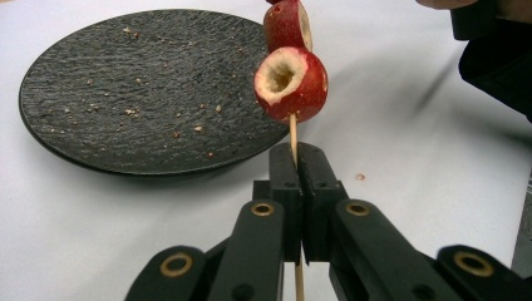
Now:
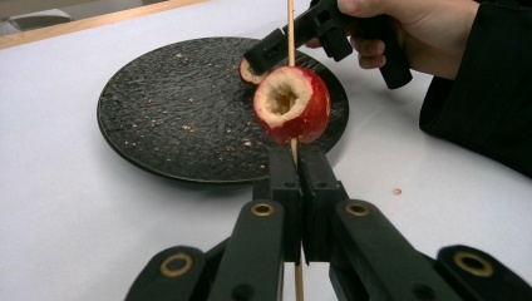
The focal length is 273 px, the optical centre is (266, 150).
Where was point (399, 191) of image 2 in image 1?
[362, 176]
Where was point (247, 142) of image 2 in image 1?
[198, 127]
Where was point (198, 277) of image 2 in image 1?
on the gripper
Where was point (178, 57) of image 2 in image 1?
[126, 31]
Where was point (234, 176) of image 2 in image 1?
[177, 166]
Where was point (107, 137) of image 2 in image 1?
[28, 124]
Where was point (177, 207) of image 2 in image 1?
[115, 202]
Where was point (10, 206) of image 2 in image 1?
out of view
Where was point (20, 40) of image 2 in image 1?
out of view
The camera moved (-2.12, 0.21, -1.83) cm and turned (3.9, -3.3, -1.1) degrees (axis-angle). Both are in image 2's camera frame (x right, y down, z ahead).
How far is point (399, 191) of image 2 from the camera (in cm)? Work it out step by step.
Same point in image 1: (362, 176)
Lens distortion: small
Without the rotation = (362, 176) rotated by (-3.9, 3.3, 1.1) degrees = (380, 198)
Shift in x = 380 − 399 = -19 px
Pixels from centre = 380 − 266 = 114 px
Depth = (focal length × move right − pixels from centre × move ahead) ÷ shift = (273 × (-2.12) − 114 × (-1.83)) ÷ (-19) = (-578.76 − (-208.62)) ÷ (-19) = -370.14 ÷ (-19) = 19.5 cm
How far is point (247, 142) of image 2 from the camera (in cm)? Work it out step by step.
Same point in image 1: (198, 127)
Lens distortion: small
Without the rotation = (198, 127) rotated by (-3.9, 3.3, 1.1) degrees = (215, 145)
Shift in x = 215 − 247 = -32 px
Pixels from centre = 215 − 266 = -51 px
Depth = (focal length × move right − pixels from centre × move ahead) ÷ shift = (273 × (-2.12) − (-51) × (-1.83)) ÷ (-32) = (-578.76 − 93.33) ÷ (-32) = -672.09 ÷ (-32) = 21.0 cm
